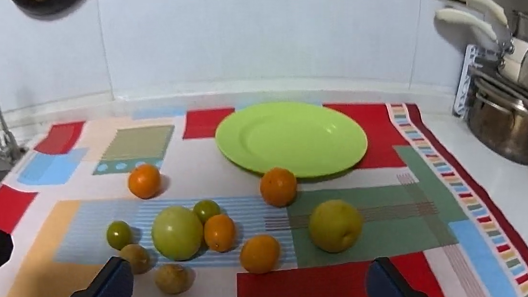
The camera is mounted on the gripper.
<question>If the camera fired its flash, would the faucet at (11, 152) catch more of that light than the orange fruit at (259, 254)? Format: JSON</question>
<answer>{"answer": "no"}</answer>
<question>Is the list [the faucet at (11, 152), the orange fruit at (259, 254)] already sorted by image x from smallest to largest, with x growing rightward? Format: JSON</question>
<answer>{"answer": "yes"}</answer>
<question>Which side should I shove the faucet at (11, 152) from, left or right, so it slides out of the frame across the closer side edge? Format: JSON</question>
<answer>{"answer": "right"}</answer>
